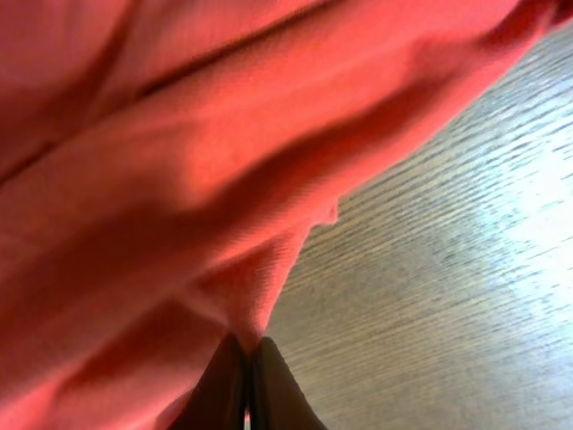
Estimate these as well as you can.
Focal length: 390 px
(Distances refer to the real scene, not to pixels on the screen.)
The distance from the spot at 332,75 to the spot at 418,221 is 5.5 cm.
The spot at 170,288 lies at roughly 12.7 cm from the camera.
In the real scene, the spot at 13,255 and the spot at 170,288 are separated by 5.6 cm, point to point.
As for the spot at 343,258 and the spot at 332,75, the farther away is the spot at 343,258.
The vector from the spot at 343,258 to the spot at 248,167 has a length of 4.6 cm.
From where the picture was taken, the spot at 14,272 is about 12.6 cm away.
